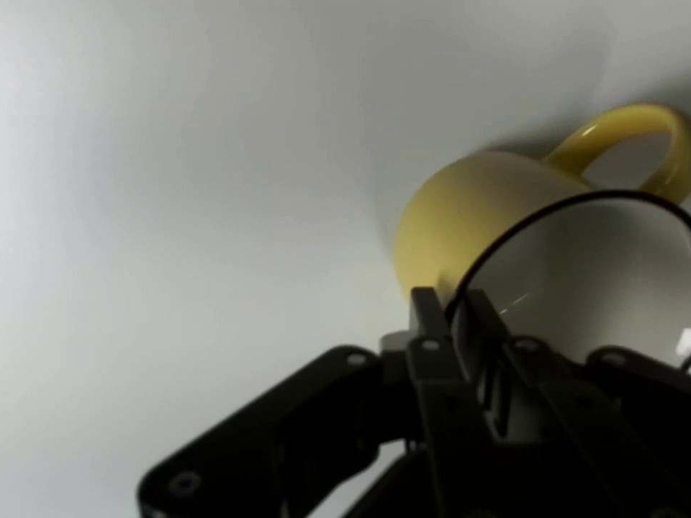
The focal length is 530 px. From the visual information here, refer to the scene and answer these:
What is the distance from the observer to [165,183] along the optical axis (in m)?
0.241

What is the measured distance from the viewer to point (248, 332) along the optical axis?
10.95 inches

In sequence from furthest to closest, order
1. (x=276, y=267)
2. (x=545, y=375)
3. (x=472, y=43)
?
1. (x=276, y=267)
2. (x=472, y=43)
3. (x=545, y=375)

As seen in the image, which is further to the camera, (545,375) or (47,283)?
(47,283)

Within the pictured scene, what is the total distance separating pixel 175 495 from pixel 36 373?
25.0 centimetres

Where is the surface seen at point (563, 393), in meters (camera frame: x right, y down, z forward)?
(0.042, 0.026, 0.101)

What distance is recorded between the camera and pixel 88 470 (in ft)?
1.053

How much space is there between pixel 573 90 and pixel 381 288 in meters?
0.126

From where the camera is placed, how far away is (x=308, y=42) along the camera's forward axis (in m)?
0.215

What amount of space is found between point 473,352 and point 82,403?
240 millimetres

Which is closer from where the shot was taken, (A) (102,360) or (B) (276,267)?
(B) (276,267)

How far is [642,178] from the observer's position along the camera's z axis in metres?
0.234

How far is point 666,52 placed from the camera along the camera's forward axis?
0.220m

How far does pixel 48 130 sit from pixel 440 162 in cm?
17.1

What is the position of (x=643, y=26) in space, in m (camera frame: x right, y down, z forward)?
(0.123, -0.096, 0.215)

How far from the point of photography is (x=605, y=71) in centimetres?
22.3

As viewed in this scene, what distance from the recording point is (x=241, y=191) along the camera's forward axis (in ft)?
0.798

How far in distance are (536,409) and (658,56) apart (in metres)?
0.189

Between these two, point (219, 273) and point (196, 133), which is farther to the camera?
point (219, 273)

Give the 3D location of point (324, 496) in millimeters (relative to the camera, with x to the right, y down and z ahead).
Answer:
(-4, 49, 110)

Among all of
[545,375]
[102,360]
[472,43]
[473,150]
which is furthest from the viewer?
[102,360]

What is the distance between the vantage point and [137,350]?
282mm

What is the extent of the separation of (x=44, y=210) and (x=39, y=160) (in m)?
0.024
